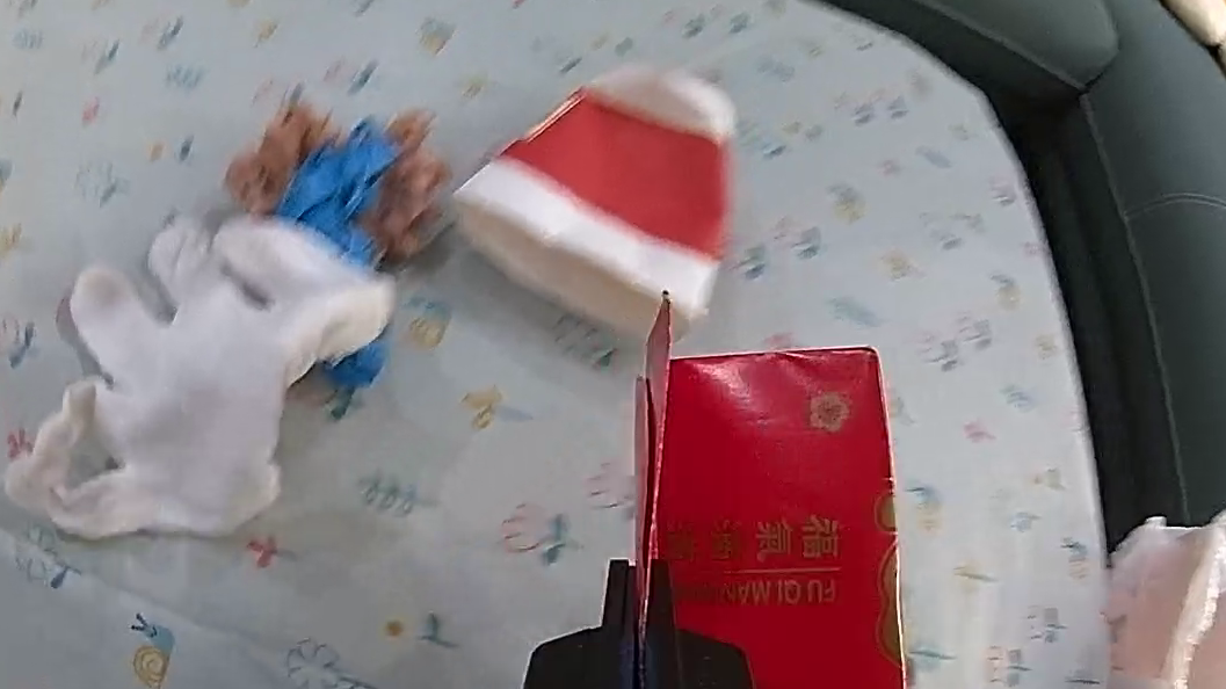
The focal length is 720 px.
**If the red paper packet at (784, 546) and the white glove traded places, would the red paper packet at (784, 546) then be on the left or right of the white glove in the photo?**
left

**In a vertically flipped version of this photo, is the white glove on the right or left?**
left

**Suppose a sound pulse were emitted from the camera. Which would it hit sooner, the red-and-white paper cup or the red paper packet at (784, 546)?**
the red paper packet

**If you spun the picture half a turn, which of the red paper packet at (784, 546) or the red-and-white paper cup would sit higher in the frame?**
the red paper packet

